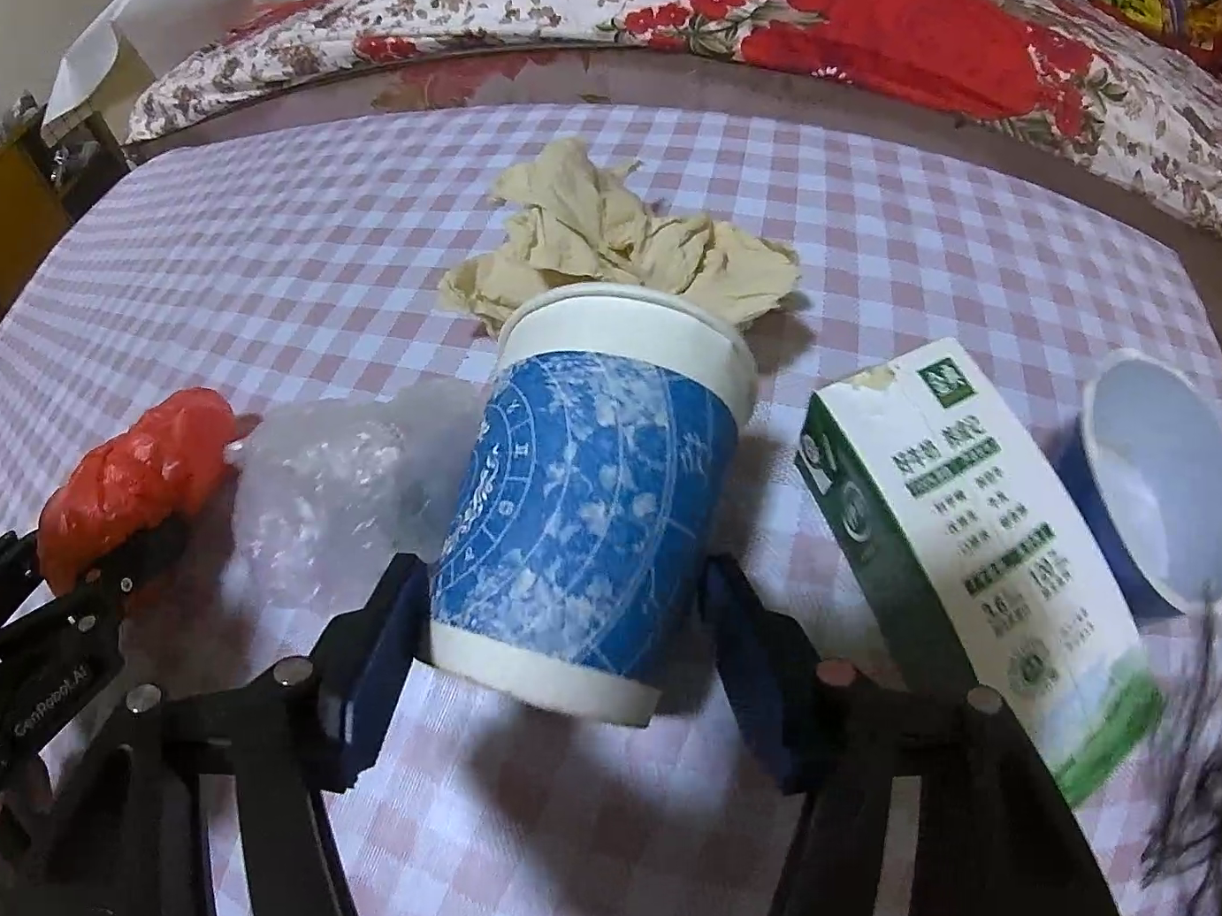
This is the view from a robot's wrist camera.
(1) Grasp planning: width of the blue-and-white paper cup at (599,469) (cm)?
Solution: 5.1 cm wide.
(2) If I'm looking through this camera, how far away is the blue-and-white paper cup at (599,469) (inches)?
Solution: It's 3.7 in away.
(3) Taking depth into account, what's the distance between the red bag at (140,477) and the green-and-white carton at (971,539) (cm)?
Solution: ~25.6 cm
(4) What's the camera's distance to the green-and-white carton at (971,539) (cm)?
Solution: It's 9.6 cm away.
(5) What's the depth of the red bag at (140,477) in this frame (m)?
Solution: Approximately 0.156 m.
